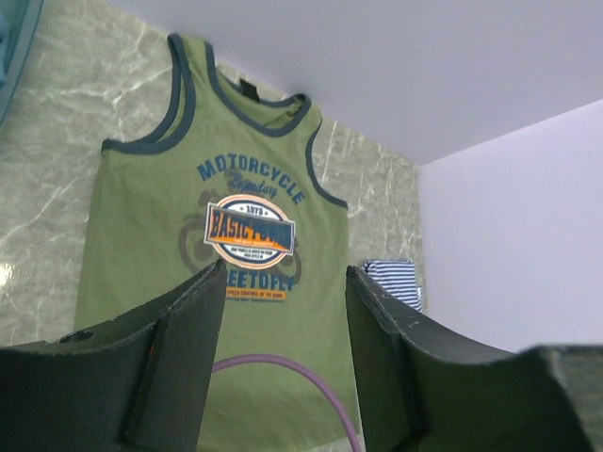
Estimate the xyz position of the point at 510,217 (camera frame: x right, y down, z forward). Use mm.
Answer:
(491, -27, 856)

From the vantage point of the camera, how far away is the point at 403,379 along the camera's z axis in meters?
0.068

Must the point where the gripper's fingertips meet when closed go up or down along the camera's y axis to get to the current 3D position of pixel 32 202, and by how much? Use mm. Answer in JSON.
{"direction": "up", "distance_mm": 48}

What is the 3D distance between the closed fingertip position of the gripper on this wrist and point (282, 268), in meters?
0.514

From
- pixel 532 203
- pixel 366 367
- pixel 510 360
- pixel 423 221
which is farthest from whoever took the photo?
pixel 423 221

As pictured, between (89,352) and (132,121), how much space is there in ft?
1.814

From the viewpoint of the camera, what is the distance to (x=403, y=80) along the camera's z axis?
71.9 centimetres

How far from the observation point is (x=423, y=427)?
63 millimetres

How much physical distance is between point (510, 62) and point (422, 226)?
46.5cm

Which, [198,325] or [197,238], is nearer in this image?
[198,325]

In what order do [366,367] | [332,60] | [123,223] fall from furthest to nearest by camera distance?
[332,60] → [123,223] → [366,367]

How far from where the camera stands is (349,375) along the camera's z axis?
713 mm

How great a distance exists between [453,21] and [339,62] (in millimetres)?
197

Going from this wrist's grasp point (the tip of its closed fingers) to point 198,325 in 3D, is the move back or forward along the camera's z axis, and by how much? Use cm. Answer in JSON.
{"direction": "back", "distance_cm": 3.9}

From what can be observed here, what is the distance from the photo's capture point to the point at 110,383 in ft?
0.201

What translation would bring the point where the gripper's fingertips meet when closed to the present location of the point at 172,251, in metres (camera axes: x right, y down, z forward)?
(-0.179, 0.016, 0.387)

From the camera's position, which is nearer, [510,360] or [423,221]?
[510,360]

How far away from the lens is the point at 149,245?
51.6cm

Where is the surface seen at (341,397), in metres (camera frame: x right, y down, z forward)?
(0.078, 0.319, 0.690)

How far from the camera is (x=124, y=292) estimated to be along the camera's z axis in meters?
0.482

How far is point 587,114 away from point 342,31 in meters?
0.574

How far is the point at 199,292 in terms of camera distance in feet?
0.361

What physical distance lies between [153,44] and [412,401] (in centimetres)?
66.3

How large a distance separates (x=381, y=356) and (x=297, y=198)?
0.640 meters

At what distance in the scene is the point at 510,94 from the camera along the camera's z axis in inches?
29.83

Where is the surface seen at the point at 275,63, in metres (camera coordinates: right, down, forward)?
(-0.045, -0.305, 0.678)

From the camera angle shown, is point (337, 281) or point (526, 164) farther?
point (526, 164)
